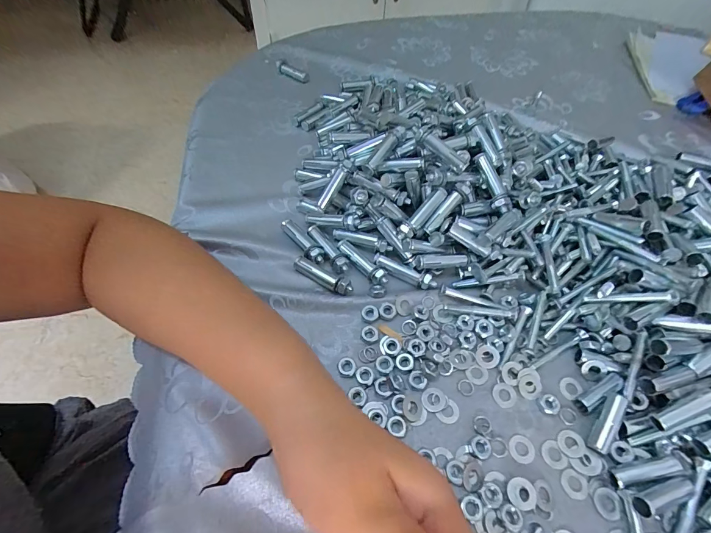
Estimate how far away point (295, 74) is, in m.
0.474
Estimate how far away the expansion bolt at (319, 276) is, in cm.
28.8
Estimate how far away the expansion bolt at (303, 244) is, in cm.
30.5
